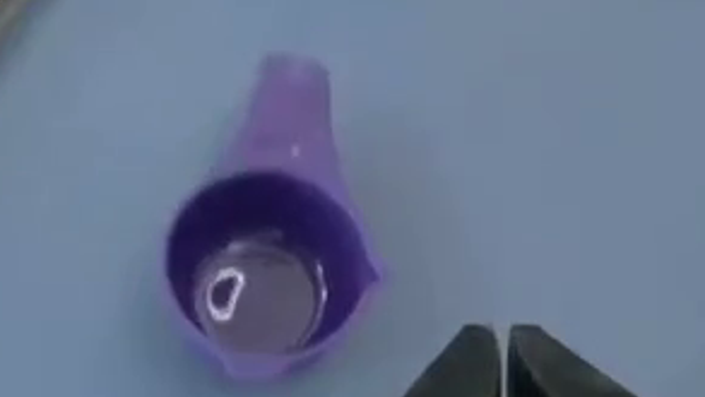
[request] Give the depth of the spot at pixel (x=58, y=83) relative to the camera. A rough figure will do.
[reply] It's about 33cm away.
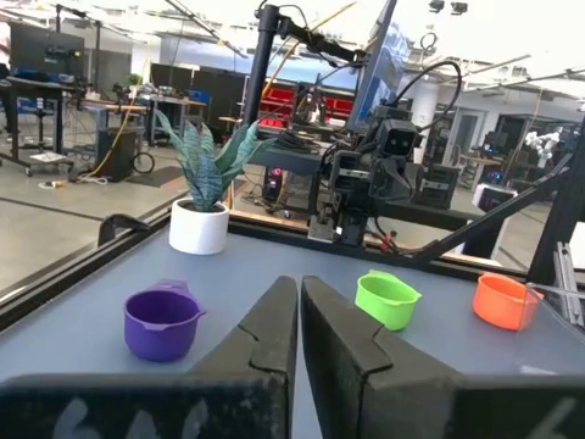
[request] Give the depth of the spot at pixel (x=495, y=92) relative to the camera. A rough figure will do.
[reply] It's about 398cm away.
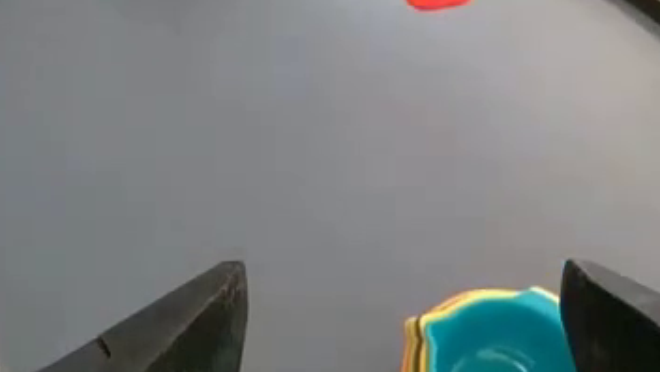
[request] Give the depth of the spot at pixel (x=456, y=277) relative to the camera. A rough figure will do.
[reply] It's about 35cm away.
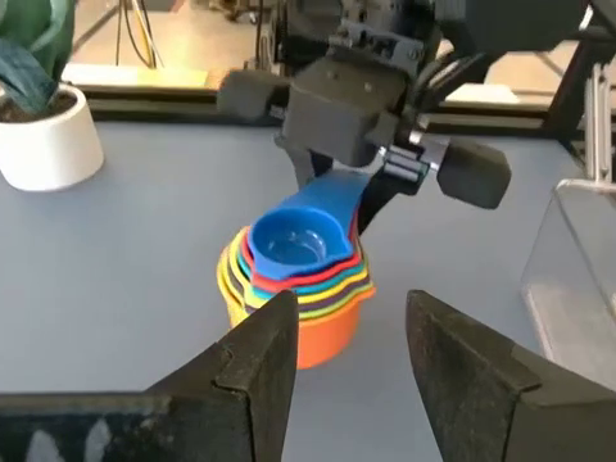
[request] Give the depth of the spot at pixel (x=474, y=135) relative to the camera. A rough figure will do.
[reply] It's about 57cm away.
